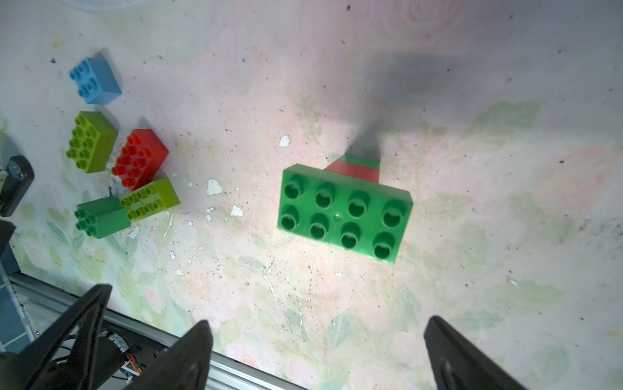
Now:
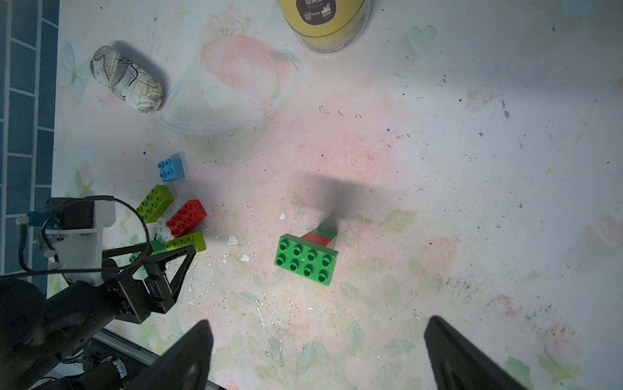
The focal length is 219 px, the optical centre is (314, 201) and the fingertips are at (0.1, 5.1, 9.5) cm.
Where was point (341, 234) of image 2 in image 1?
[386, 161]
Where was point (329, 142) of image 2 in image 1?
out of view
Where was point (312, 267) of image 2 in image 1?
[360, 230]
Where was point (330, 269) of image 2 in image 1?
[400, 230]
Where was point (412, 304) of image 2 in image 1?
[508, 263]
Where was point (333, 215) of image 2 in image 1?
[372, 128]
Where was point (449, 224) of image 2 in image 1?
[612, 120]
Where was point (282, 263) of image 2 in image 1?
[293, 224]
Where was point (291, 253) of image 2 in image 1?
[312, 204]
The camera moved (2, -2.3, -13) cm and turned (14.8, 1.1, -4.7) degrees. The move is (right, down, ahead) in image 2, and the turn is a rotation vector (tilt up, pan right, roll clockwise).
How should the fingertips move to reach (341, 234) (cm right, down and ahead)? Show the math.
Match in image 1: (386, 161)
Lens distortion: small
With the camera's turn undone = (386, 161) rotated by (-14.8, -1.1, 4.7) degrees = (381, 224)
Parallax in x = 381 - 341 = 40 px
Pixels from centre = 381 - 314 = 67 px
Depth = (focal length × move right - pixels from centre × move ahead) / parallax = (219 × 2 - 67 × (-13)) / 40 = (438 - (-871)) / 40 = 1309 / 40 = 32.7 cm
Right of the camera ≈ 4.0 cm
Down from the camera ≈ 4.6 cm
Offset = (right, down, depth) - fingertips = (4.0, 4.6, 32.7) - (0.1, 5.1, 9.5) = (3.9, -0.5, 23.2) cm
Is that point where the fingertips would close? no
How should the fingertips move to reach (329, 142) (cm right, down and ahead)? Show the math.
Match in image 1: out of view, so can't triangulate
Estimated depth ≈ 32.1 cm
Right of the camera ≈ 2.2 cm
Down from the camera ≈ -8.0 cm
Offset = (right, down, depth) - fingertips = (2.2, -8.0, 32.1) - (0.1, 5.1, 9.5) = (2.1, -13.1, 22.6) cm
Is that point where the fingertips would close? no
